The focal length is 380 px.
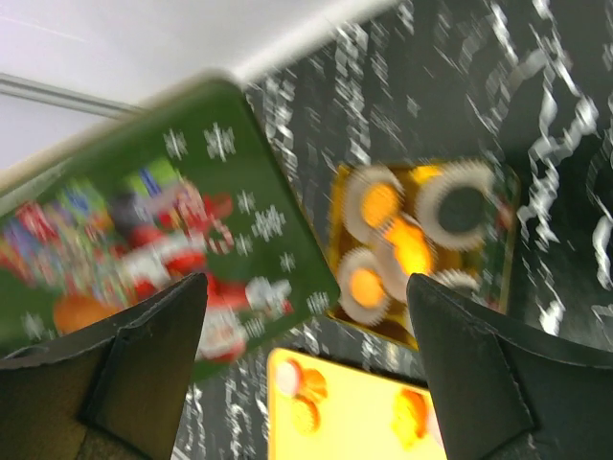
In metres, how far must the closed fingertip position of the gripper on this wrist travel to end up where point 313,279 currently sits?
0.082

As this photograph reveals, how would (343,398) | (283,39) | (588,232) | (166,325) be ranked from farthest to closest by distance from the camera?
(283,39)
(343,398)
(588,232)
(166,325)

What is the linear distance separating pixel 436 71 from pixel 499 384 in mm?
370

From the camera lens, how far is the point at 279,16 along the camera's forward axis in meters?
0.503

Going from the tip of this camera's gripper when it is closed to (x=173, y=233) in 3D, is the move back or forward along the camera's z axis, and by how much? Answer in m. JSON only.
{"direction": "forward", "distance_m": 0.039}

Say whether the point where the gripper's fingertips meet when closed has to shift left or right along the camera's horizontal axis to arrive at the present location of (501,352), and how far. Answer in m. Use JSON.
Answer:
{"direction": "right", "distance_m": 0.042}

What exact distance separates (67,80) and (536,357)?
84.4cm

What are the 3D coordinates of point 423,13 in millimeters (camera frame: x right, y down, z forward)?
(120, -232, 392)

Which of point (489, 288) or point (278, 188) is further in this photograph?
point (489, 288)

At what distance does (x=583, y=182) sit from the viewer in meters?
0.286

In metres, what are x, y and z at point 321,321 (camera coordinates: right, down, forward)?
(0.014, 0.114, 0.492)

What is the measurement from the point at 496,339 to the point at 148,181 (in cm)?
15.4

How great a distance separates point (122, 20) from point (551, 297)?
603mm

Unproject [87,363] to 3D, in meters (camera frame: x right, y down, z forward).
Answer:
(-0.043, 0.025, 0.071)

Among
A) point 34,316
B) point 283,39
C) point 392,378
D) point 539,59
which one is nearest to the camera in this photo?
point 34,316

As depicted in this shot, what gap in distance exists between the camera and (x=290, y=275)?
0.223 meters

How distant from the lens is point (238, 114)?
170 millimetres

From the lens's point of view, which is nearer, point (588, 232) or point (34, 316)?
point (34, 316)

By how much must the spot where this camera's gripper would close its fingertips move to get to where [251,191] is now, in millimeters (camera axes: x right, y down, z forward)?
(-28, -41, 41)

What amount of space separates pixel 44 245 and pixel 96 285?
0.098 ft

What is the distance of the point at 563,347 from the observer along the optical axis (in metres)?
0.077

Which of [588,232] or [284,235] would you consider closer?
[284,235]

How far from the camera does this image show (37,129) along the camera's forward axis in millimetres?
704

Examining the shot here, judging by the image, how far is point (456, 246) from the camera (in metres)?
0.329

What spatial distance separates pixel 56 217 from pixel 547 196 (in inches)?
13.33

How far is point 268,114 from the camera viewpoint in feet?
1.933

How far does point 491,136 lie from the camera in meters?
0.337
